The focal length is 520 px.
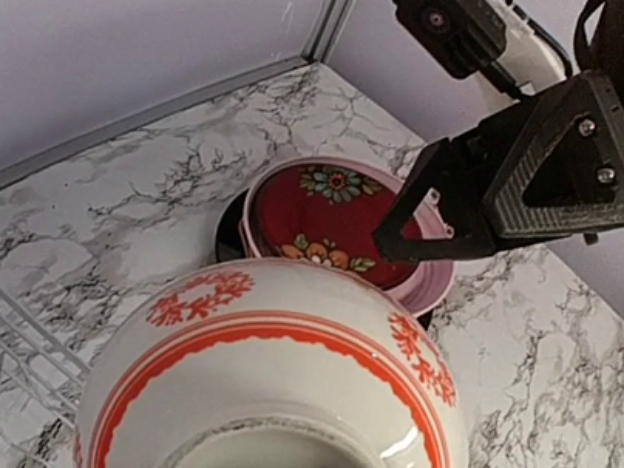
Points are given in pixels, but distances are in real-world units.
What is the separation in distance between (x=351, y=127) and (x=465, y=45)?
0.475 meters

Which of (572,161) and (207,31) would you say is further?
(207,31)

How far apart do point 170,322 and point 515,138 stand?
0.606 ft

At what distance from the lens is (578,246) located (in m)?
0.685

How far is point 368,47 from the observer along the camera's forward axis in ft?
2.529

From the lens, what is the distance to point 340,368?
0.104m

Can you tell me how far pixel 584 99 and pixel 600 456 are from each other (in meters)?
0.474

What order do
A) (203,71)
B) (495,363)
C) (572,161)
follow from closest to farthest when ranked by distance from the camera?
1. (572,161)
2. (495,363)
3. (203,71)

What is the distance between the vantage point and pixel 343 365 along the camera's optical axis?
0.344ft

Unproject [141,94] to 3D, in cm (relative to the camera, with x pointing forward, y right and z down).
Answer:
(57.8, -20.0, -16.5)

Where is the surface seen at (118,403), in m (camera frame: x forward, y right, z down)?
(0.105, -0.042, 0.038)

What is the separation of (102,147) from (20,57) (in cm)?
14.3

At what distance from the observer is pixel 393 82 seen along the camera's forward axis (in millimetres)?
773

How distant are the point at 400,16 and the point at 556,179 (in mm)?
106

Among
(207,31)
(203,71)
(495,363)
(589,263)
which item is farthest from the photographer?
(589,263)

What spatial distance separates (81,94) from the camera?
49.7cm

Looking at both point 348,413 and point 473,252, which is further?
point 473,252

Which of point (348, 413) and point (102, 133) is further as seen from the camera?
point (102, 133)

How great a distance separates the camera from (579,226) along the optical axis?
187mm

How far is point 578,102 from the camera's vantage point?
19.0cm

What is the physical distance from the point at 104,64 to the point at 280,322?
48.0cm

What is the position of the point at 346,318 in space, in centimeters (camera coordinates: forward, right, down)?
(11.4, 0.8, 1.9)

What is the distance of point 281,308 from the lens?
113 mm
